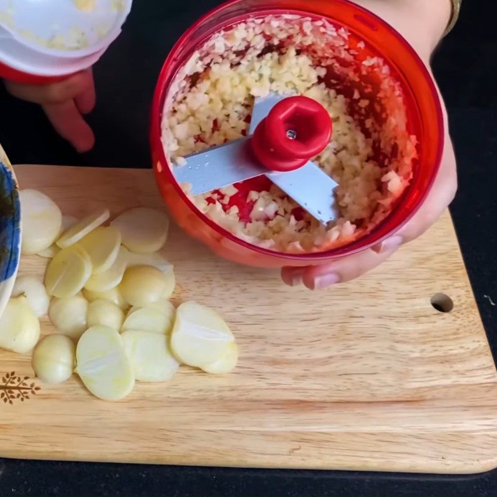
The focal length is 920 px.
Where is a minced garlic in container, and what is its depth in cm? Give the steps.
Pixel: (305, 72)
Opposite edges: (194, 54), (395, 199)
Size in pixels = sqrt((395 - 194)**2 + (199 - 54)**2) = 248 px
True size ~ 10.0 cm
Distance from the camera = focal length * true size / size in pixels = 920 * 10.0 / 248 = 37.1 cm
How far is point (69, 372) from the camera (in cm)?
35.8
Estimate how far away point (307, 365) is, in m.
0.37
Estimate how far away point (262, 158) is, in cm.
33.9
